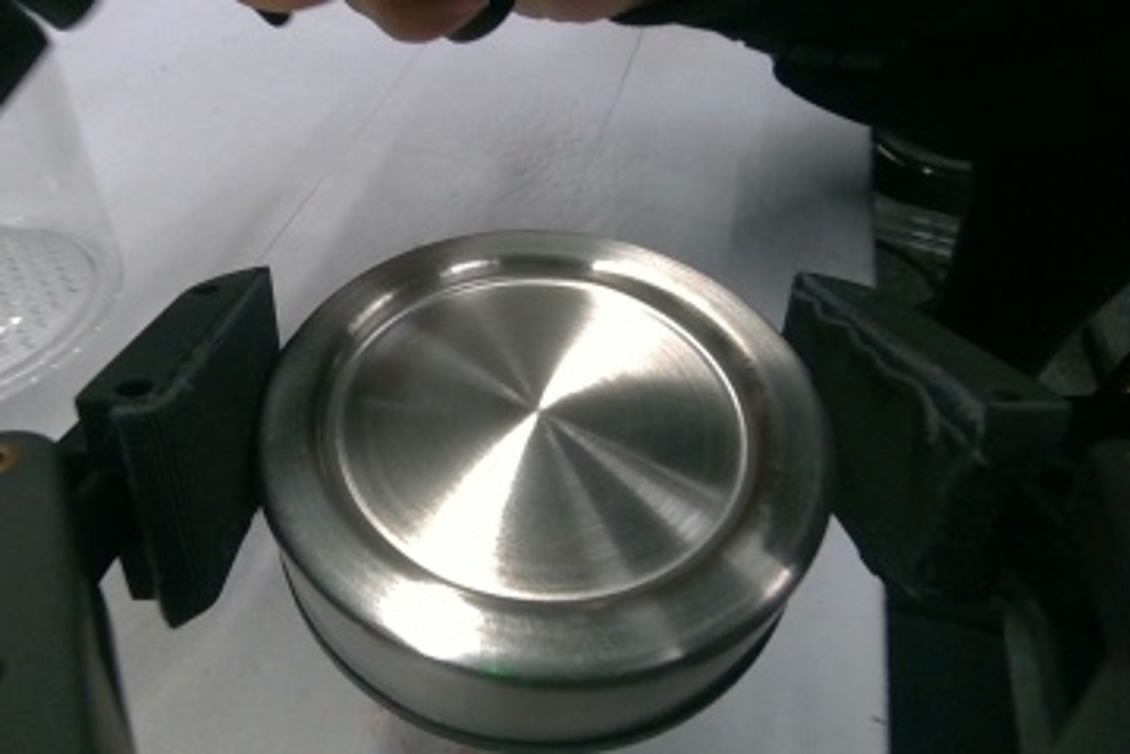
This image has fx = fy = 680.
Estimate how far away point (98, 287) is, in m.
0.218
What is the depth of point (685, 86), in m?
0.303
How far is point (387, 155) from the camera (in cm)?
26.5
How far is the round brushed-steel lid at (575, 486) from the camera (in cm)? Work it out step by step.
Real size ~ 6.6 cm
Opposite edges: (268, 486), (823, 486)
Size in pixels = 823 - 268 = 555 px
Depth = focal length * real size / size in pixels = 680 * 6.6 / 555 = 8.1 cm
